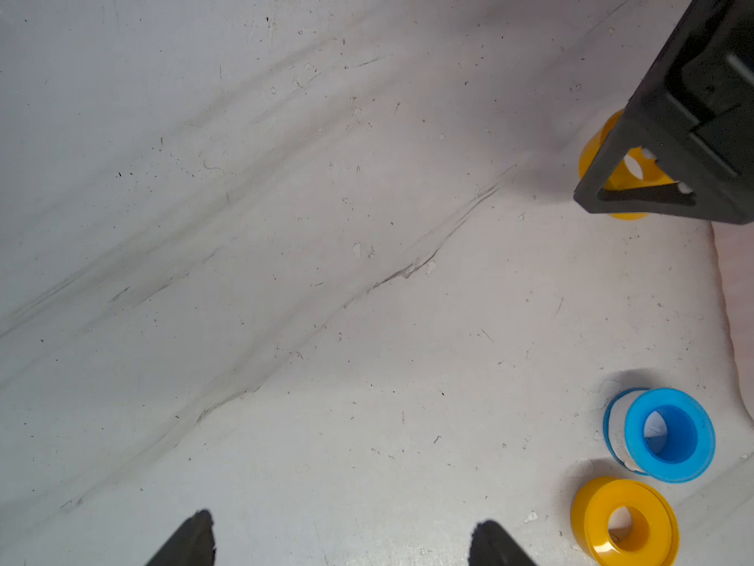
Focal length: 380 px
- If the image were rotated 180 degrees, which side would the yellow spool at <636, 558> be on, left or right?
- left
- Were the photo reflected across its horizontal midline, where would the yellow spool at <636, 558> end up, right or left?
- right
